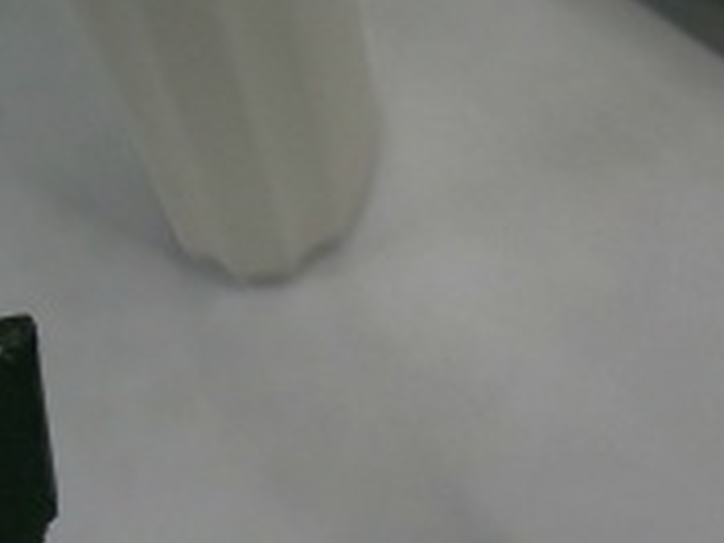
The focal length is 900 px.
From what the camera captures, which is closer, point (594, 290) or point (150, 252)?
point (594, 290)

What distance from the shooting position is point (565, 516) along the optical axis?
17.5 centimetres

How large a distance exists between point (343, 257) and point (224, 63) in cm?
6.2

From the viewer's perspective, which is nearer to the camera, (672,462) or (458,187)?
(672,462)

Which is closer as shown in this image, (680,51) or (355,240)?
(355,240)

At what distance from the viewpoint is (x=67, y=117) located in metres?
0.258

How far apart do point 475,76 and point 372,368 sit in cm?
9.5

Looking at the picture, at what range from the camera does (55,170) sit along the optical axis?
246mm

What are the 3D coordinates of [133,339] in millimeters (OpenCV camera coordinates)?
(-53, 16, 212)

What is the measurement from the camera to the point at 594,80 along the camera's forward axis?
0.795 ft

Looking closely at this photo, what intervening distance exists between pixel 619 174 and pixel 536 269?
36 mm

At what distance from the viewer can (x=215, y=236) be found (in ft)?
0.679

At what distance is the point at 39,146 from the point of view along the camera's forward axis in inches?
9.95

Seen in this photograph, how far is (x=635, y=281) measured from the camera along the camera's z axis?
204 mm

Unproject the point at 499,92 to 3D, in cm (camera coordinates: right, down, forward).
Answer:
(3.8, -4.9, 24.4)

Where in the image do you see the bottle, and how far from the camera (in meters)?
[207,26], 0.165 meters

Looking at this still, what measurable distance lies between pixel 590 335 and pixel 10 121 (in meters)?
0.173

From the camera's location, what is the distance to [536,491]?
17.8cm
